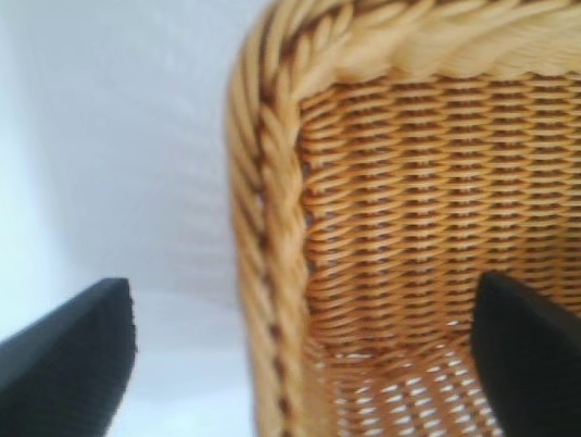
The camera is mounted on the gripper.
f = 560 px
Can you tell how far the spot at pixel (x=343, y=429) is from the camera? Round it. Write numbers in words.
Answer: Twenty-three centimetres
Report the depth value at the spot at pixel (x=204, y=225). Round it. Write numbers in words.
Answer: Twenty-three centimetres
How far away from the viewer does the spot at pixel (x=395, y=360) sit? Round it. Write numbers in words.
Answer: Twenty-six centimetres
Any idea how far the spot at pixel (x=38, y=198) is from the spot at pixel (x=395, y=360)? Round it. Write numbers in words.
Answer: Sixteen centimetres
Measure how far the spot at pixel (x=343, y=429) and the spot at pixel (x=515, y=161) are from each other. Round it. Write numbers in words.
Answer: Fourteen centimetres
